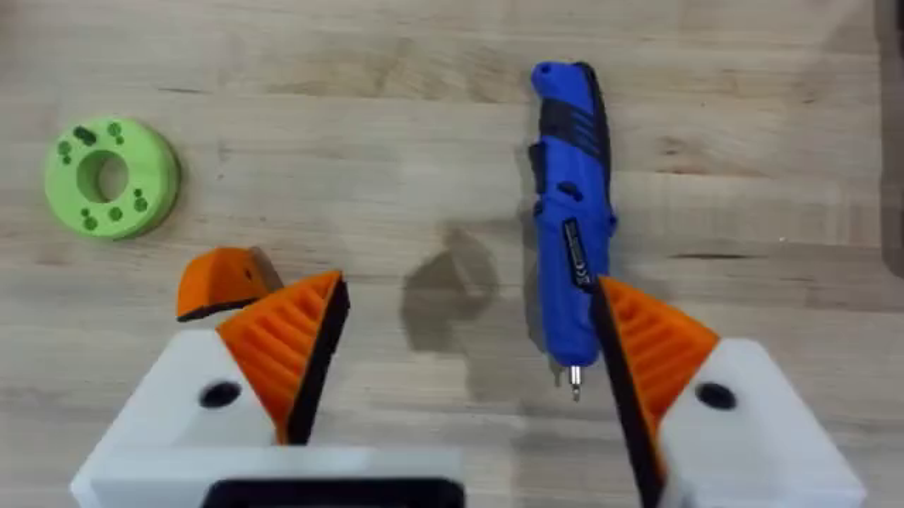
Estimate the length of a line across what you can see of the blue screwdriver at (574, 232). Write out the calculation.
Physical size ≈ 20.2 cm
Edge pixels: (566, 62), (582, 368)
Apparent size = √((582 − 566)² + (368 − 62)²) = 306 px
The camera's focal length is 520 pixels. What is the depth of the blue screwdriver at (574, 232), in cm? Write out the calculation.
Depth = focal length × physical size / apparent size = 520 × 20.2 / 306 = 34.3 cm
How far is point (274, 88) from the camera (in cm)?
38.6
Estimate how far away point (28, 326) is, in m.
0.389
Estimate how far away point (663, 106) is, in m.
0.375
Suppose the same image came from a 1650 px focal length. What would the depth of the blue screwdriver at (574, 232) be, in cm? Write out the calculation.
Depth = focal length × physical size / apparent size = 1650 × 20.2 / 306 = 108.9 cm
